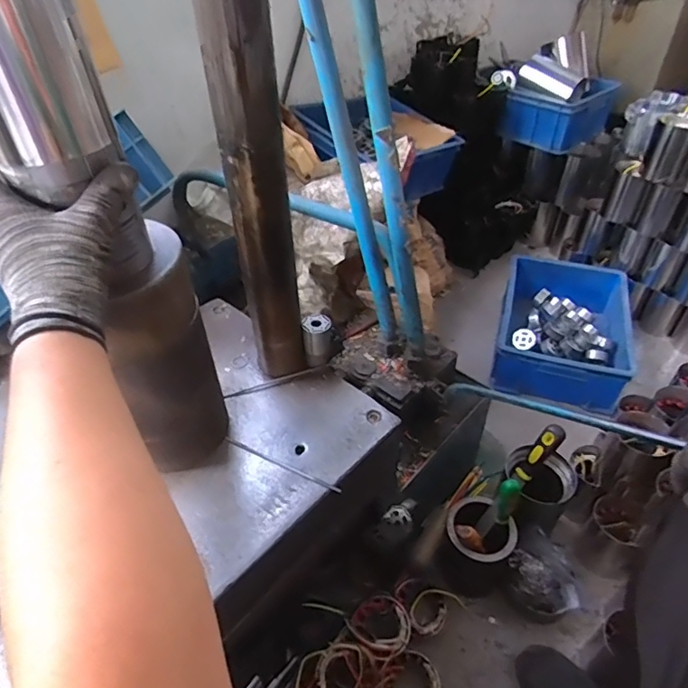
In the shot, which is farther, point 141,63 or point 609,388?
point 609,388

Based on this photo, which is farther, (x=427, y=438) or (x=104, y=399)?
(x=427, y=438)

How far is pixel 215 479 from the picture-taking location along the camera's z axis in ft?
1.945

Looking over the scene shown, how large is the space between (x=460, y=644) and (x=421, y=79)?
1417 millimetres

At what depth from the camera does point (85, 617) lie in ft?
0.639

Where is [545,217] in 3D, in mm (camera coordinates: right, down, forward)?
(670, -421, 1704)

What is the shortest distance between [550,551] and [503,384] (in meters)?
0.466

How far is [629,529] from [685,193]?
816 mm

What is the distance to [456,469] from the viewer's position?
100.4 cm

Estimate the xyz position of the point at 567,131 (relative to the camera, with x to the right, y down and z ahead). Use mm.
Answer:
(653, -621, 1500)

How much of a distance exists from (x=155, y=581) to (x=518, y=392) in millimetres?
1138

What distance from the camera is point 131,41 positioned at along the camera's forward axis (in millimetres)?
965

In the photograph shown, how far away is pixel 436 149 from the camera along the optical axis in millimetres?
1342

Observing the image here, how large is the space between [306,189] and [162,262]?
546mm

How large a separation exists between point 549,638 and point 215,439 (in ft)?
2.229

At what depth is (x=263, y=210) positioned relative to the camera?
54.1 cm

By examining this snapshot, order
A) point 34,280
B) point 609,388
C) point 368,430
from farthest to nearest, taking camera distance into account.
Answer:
1. point 609,388
2. point 368,430
3. point 34,280

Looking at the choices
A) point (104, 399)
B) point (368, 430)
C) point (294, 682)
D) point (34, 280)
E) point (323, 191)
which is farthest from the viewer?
point (323, 191)

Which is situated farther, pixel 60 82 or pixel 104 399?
pixel 60 82

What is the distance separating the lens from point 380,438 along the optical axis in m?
0.626

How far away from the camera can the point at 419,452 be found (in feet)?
2.719

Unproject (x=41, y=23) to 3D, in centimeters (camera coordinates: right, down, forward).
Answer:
(-20.0, -21.1, 33.8)

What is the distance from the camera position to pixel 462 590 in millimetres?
913
